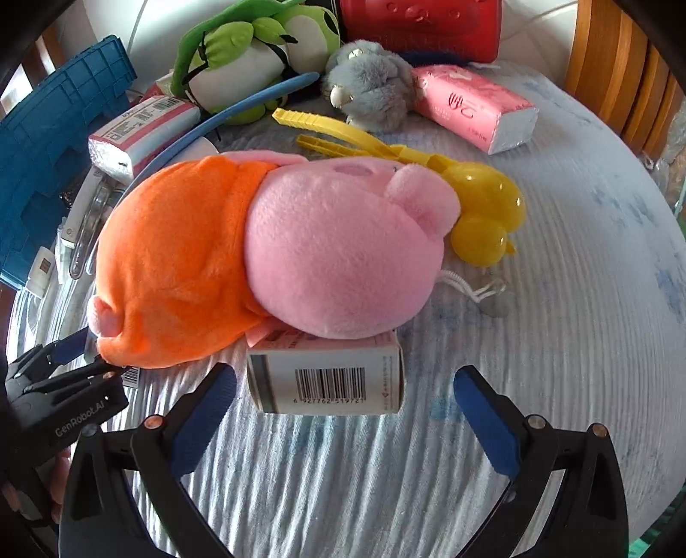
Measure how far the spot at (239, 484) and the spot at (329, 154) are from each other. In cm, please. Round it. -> Roughly 24 cm.
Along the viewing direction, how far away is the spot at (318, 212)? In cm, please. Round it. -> Depth: 8 cm.
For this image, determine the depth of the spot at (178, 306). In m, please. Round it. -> Close to 0.09 m.
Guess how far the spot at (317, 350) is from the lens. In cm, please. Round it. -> Approximately 9 cm.
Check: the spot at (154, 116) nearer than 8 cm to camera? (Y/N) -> N
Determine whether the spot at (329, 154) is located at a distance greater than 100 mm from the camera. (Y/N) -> Y
